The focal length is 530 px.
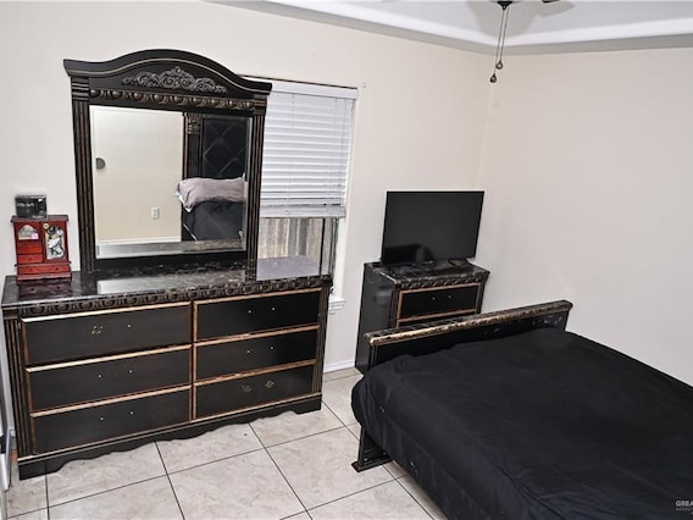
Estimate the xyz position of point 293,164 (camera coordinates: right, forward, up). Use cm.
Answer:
(-34, 346, 62)

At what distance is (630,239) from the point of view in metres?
3.17

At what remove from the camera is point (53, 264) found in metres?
2.73

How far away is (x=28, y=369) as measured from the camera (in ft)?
8.34

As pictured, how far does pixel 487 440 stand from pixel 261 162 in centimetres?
204

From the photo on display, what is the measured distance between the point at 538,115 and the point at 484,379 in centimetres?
199

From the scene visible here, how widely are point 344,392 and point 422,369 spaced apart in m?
1.17

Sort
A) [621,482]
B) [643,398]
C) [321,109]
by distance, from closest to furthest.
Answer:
[621,482], [643,398], [321,109]

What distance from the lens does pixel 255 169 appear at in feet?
10.7

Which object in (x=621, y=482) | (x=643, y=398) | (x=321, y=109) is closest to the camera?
(x=621, y=482)

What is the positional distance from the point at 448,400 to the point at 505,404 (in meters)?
0.28

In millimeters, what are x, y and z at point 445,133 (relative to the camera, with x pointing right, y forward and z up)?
(737, 3930, 936)

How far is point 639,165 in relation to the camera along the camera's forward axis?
122 inches

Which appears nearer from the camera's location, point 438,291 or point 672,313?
point 672,313

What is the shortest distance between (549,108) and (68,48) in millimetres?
2910

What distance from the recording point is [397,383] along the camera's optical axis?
261 centimetres

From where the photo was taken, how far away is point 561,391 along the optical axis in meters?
2.67

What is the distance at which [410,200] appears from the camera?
374 cm

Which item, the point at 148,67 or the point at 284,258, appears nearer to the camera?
the point at 148,67

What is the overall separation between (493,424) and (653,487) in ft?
2.07

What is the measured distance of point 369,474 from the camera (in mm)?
2928

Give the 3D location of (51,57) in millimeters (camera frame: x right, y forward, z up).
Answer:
(-1429, 2603, 980)
